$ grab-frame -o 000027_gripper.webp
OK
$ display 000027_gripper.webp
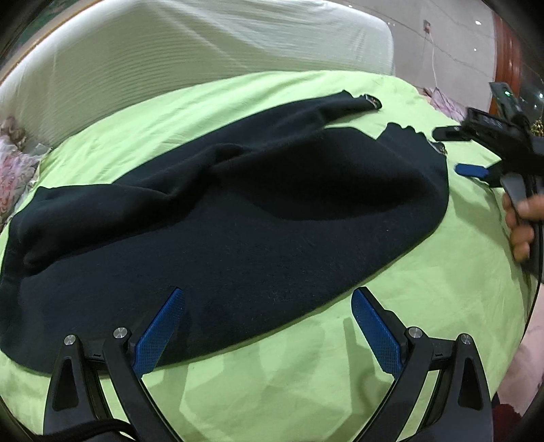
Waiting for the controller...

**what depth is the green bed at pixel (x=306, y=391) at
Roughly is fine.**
I'd estimate 9 cm.

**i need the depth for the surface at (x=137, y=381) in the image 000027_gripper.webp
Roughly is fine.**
Approximately 4 cm.

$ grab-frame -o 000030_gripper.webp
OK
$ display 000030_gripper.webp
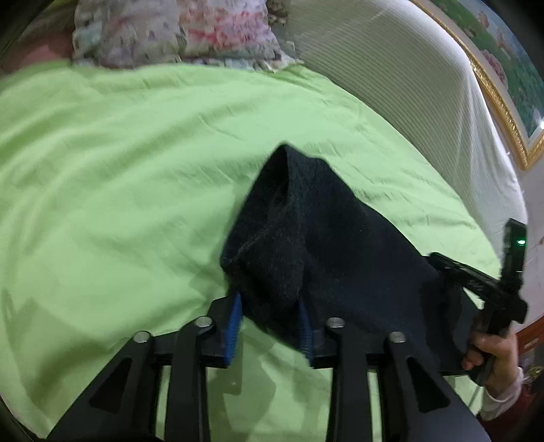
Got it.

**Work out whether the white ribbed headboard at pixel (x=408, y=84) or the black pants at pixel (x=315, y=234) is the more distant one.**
I think the white ribbed headboard.

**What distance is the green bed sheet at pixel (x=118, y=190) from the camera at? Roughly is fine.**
I'd say 12 cm.

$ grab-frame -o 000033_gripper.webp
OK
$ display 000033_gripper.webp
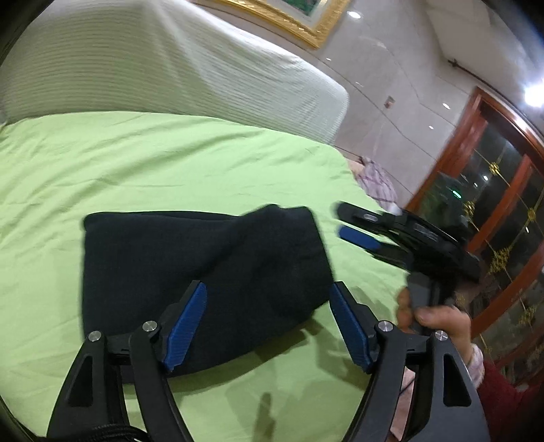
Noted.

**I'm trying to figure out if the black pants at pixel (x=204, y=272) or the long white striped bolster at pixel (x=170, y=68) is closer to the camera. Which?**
The nearer one is the black pants.

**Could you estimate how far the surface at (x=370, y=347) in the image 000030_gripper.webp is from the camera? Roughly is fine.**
Roughly 7 cm from the viewpoint.

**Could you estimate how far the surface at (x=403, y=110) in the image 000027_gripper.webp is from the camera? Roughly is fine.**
Roughly 37 cm from the viewpoint.

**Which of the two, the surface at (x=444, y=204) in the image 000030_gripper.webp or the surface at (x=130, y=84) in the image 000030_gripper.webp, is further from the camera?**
My answer is the surface at (x=444, y=204) in the image 000030_gripper.webp.

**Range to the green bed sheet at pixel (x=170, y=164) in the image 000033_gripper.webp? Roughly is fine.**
I'd estimate 34 cm.

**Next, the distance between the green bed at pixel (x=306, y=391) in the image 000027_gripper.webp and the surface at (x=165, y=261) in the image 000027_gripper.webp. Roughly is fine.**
~13 cm

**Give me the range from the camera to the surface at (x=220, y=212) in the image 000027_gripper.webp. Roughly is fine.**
The surface at (x=220, y=212) in the image 000027_gripper.webp sits about 17 cm away.

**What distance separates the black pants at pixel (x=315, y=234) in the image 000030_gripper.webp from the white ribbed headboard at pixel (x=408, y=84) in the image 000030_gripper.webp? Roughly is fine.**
About 49 cm.

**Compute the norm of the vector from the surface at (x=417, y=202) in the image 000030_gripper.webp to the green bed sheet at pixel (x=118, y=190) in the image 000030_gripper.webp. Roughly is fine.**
43 cm or so.

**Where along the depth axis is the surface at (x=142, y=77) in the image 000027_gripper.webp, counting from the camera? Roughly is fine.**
Maybe 34 cm.

